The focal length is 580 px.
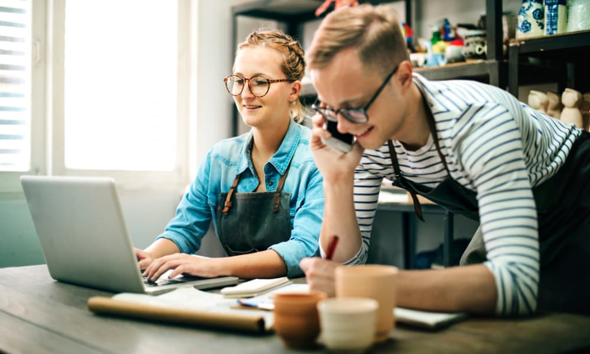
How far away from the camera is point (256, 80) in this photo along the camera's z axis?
5.42 ft

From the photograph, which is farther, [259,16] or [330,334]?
[259,16]

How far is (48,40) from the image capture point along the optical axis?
2.95 m

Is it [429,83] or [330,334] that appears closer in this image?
[330,334]

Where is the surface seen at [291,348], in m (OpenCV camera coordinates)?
(-0.01, 0.23, 0.76)

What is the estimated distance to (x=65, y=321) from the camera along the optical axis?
3.07 feet

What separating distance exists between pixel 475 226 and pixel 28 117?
7.57 ft

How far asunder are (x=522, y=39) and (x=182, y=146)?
205 cm

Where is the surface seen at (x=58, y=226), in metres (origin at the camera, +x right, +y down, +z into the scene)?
(-0.48, 0.10, 1.17)

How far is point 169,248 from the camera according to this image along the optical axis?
5.07 ft

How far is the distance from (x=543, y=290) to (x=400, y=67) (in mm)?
597

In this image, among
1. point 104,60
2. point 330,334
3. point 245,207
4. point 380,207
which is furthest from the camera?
point 104,60

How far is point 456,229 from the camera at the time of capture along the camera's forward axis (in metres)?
3.02

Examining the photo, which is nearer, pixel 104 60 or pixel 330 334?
pixel 330 334

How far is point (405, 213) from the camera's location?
3045 millimetres

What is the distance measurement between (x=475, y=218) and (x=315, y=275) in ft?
1.90

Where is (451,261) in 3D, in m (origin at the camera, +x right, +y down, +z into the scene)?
(0.66, 0.36, 2.43)

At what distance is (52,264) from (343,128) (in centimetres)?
71

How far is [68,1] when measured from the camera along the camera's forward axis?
3012 mm

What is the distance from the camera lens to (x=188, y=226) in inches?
65.5

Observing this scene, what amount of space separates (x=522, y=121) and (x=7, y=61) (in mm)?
2546

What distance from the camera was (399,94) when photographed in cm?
108

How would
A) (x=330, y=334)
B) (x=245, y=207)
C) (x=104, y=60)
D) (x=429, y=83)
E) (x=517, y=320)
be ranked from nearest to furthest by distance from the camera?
1. (x=330, y=334)
2. (x=517, y=320)
3. (x=429, y=83)
4. (x=245, y=207)
5. (x=104, y=60)
